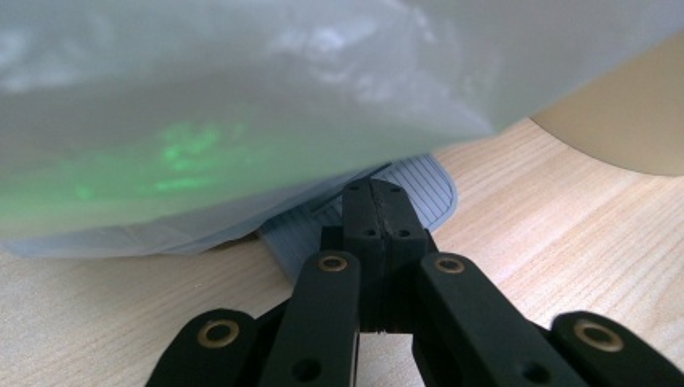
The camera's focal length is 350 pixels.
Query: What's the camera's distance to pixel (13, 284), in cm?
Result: About 11.3 cm.
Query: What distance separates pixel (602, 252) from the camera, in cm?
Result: The depth is 14.7 cm.
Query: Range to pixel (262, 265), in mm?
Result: Depth: 121 mm.
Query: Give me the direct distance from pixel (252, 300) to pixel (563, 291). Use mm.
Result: About 118 mm.
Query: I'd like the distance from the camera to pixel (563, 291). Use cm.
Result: Somewhere near 13.5 cm.
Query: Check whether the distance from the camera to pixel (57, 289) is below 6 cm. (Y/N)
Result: N
